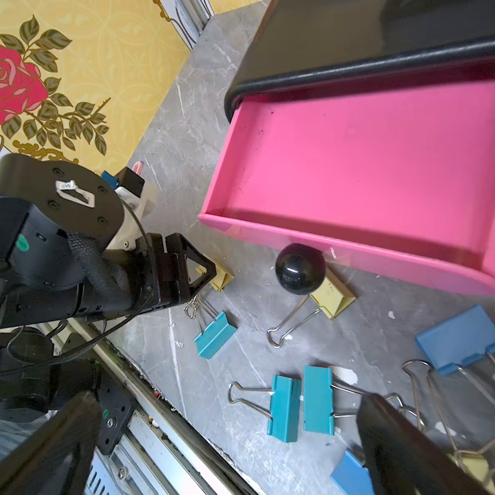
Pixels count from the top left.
To set a cup down right next to the yellow clip at (331, 296), which side of the image should it go on, left or right?
Answer:
right
If the blue clip at (458, 342) slid straight away from the gripper, which way would it move across this image, left or right?
Answer:
right
Which way, right or left in the image, would the yellow clip at (331, 296) be shoved if the blue clip at (458, 342) were pushed straight into it?
Answer:
left
